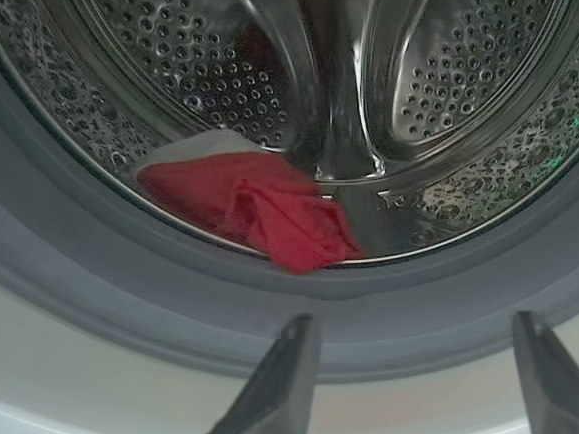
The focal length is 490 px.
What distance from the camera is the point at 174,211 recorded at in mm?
278

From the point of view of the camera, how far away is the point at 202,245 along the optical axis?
25.2 cm

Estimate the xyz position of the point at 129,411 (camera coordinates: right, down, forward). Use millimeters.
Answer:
(-70, 88, 240)

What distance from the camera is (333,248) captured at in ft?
0.851

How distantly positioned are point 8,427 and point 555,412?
0.767 feet

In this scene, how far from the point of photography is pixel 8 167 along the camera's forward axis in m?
0.195

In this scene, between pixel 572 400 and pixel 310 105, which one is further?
pixel 310 105

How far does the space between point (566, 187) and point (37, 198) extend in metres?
0.213

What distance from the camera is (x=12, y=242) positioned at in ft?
0.619

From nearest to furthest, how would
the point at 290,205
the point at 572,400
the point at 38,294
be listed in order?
the point at 572,400 → the point at 38,294 → the point at 290,205

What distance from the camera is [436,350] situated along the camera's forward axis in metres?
0.207

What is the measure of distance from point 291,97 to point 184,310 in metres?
0.311

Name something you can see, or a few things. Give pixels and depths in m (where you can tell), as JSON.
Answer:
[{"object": "grey gasket", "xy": [410, 331], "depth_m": 0.209}, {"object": "drum", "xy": [469, 71]}]

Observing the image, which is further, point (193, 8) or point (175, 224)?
point (193, 8)

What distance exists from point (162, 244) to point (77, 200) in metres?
0.038

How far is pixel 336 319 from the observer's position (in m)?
0.224

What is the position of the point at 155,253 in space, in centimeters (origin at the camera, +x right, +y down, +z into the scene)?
(-5.5, 1.6, 22.9)

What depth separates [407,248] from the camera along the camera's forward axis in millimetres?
259
